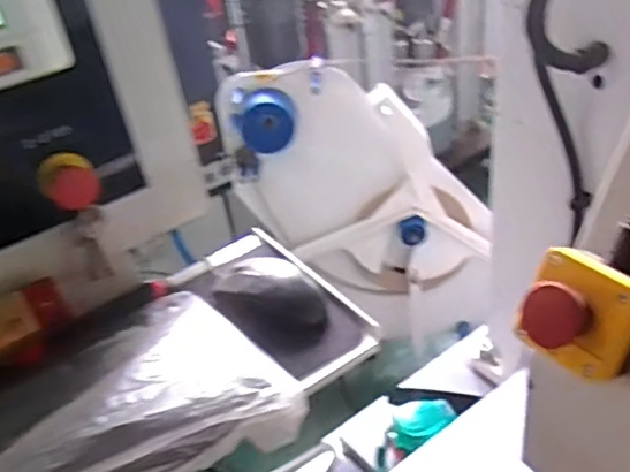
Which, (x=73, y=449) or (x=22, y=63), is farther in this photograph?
(x=22, y=63)

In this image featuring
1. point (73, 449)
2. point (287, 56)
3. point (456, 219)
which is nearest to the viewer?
point (73, 449)

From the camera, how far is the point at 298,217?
5.451 feet

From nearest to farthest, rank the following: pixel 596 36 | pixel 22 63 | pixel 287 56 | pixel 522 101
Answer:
pixel 22 63
pixel 596 36
pixel 522 101
pixel 287 56

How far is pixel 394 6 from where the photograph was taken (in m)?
2.259

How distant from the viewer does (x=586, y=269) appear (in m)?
0.408

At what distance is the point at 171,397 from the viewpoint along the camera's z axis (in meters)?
0.474

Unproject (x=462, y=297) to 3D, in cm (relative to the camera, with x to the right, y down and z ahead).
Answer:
(38.7, 16.2, 176.6)

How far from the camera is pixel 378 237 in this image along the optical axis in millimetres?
1666

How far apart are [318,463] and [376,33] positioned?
151.8cm

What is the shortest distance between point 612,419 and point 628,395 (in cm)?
3.0

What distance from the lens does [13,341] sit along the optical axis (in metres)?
0.598

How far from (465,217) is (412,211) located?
0.136 meters

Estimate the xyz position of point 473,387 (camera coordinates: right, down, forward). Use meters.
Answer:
(0.267, 0.254, 1.128)

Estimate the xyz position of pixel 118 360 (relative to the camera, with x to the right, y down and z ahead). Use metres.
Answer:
(-0.150, 0.095, 0.528)

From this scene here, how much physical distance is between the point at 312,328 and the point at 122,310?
16.5cm

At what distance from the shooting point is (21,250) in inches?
23.78

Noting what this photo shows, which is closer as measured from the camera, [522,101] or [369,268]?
[522,101]

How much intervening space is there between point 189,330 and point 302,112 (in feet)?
3.459

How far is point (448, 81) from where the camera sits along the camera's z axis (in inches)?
94.60

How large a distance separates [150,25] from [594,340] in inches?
17.59

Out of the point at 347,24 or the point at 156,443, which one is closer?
the point at 156,443

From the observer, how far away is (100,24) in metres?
0.576
